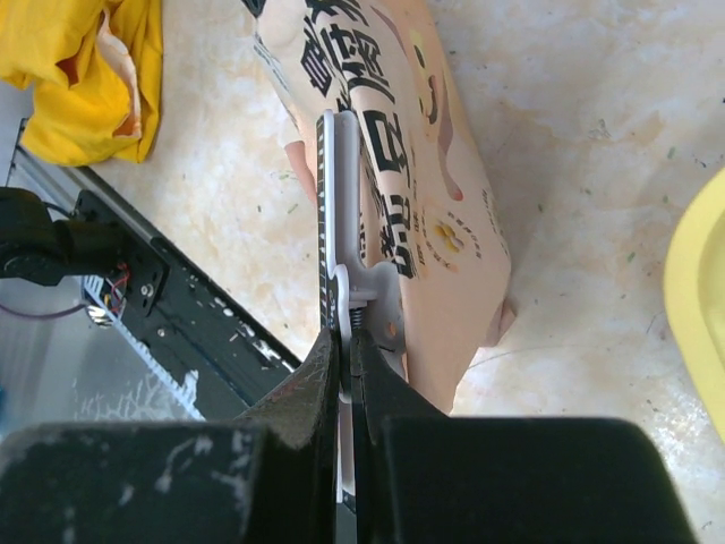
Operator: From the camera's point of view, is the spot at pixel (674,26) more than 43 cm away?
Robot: nope
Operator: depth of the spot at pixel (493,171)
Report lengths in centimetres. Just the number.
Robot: 30.5
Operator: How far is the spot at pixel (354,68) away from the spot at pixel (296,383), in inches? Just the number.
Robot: 4.2
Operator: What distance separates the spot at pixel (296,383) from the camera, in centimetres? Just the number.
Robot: 9.5
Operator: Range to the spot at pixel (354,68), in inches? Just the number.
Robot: 5.8
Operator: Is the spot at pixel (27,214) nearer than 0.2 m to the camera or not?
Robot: nope
